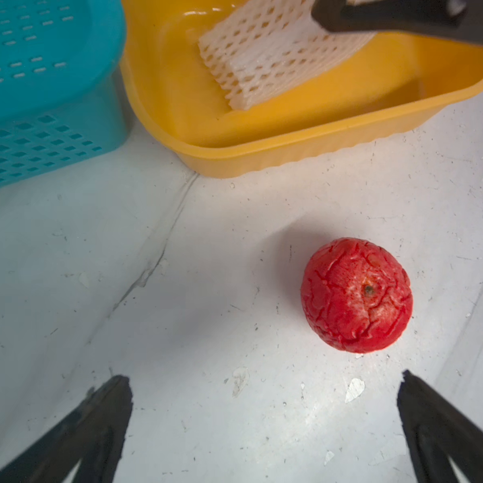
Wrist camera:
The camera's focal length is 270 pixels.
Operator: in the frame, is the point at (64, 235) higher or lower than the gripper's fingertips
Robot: higher
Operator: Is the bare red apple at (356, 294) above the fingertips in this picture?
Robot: yes
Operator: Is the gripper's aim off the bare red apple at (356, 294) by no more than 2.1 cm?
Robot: no
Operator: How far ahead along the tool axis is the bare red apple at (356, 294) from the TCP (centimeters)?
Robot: 5.7
